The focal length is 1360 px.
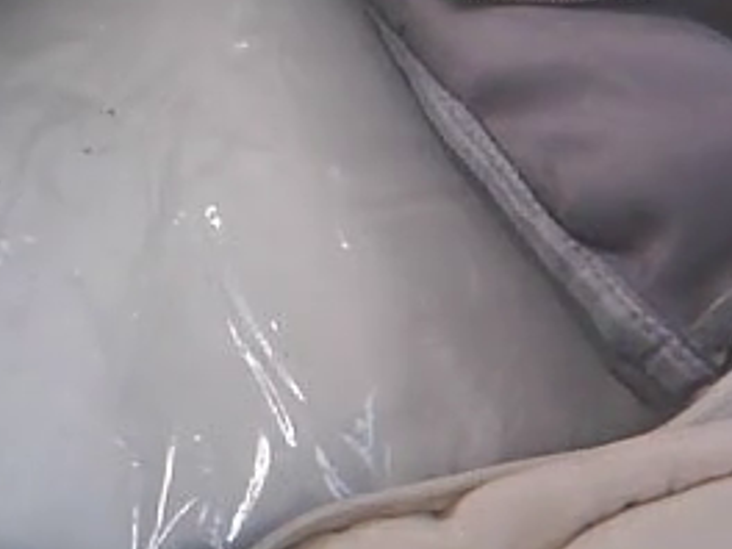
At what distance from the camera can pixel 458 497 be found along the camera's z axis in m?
0.247

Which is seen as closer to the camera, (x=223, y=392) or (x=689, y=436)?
(x=689, y=436)

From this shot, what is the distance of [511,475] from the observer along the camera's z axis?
0.245m

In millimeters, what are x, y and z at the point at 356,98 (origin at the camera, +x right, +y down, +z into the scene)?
(-3, -51, 401)

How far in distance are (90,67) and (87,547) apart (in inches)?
5.95

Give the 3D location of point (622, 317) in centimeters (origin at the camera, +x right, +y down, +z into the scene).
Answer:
(5.6, 0.9, 29.5)

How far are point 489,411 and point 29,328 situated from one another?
0.401ft

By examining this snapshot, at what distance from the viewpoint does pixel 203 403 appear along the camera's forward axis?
0.353m

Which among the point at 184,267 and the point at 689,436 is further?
the point at 184,267

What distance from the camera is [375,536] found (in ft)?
0.807

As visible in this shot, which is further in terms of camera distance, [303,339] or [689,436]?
[303,339]

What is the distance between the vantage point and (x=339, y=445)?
349 millimetres

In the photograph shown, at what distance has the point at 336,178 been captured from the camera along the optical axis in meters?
0.389

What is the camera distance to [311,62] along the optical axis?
408 mm

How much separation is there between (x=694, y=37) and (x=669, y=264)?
0.067 m

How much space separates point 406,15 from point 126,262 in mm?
100

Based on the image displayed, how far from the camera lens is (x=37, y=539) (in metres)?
0.326

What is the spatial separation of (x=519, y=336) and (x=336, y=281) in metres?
0.052

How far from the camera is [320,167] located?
0.390 meters

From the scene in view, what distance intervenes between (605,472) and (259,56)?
0.211 meters

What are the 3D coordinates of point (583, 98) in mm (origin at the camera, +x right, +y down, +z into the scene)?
(51, -41, 319)
